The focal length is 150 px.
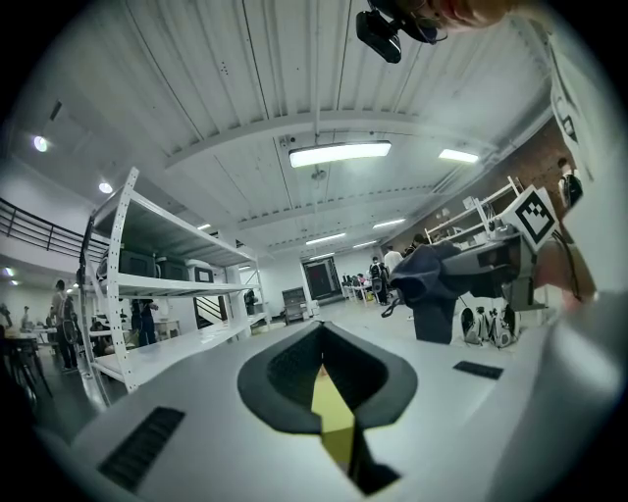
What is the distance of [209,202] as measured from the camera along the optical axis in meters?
1.964

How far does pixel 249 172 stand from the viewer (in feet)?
5.874

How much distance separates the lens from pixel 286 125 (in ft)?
3.708

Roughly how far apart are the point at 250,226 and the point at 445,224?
4.929 meters

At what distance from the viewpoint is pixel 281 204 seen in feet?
9.058

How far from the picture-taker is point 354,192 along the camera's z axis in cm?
294.6

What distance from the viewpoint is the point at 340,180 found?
97.36 inches

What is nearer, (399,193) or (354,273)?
(399,193)

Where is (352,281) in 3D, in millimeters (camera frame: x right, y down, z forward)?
(1448, 1215, 5434)

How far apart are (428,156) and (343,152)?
1.995 metres

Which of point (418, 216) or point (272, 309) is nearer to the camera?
point (418, 216)

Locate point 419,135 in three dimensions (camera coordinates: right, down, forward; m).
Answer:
(1.555, -1.699, 1.588)

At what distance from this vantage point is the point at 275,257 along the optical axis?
5766mm

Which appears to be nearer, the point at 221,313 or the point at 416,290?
the point at 416,290

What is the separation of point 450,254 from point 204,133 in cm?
198.5

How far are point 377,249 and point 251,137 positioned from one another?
18.900 ft

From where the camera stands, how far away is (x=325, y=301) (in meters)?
5.837

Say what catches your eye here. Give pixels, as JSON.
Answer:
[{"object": "ribbed white ceiling", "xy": [245, 88]}]
